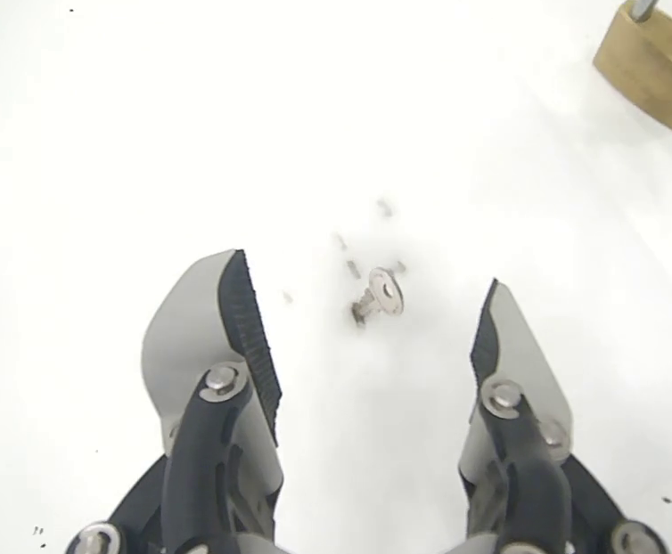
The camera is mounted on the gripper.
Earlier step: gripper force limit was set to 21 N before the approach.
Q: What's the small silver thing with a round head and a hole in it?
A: a key
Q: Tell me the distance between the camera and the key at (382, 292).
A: 0.179 m
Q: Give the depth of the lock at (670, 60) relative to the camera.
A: 0.137 m
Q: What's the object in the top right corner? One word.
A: Padlock
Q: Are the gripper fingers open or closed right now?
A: open
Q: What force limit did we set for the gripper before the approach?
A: The gripper force limit was set to 21 N.
